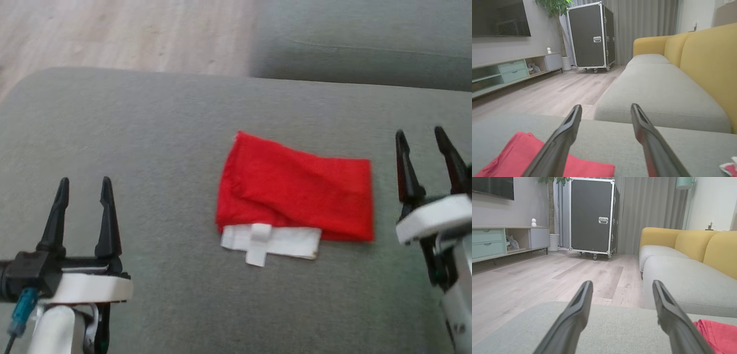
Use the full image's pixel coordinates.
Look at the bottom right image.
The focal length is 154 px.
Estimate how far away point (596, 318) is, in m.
0.386
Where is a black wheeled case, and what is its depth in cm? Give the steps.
Position in the image: (591, 214)
Edges: (591, 253), (595, 178)
Apparent size = √((595 - 591)² + (253 - 178)²) = 75 px
Physical size ≈ 117.0 cm
Distance from the camera = focal length × physical size / apparent size = 154 × 117.0 / 75 = 240.2 cm
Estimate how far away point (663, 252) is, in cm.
191.2
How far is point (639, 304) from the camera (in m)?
1.289
